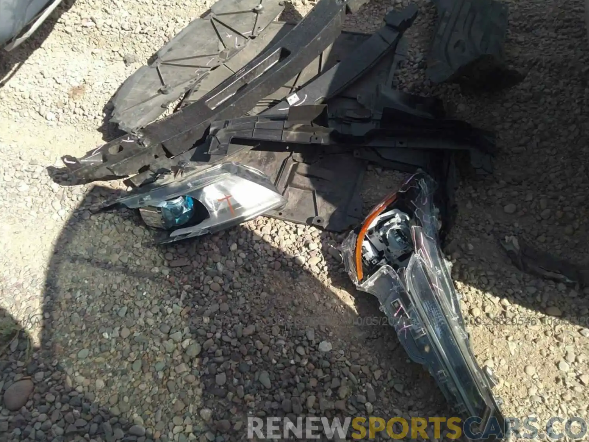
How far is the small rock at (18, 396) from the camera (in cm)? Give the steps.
Opposite edges: (4, 406), (33, 382)
Real span ≈ 17.5 cm
Span in the image = sqrt((33 - 4)^2 + (406 - 382)^2) = 38 px
Focal length ≈ 460 px
Distance from the camera = focal length * real span / span in the image = 460 * 17.5 / 38 = 211.8 cm
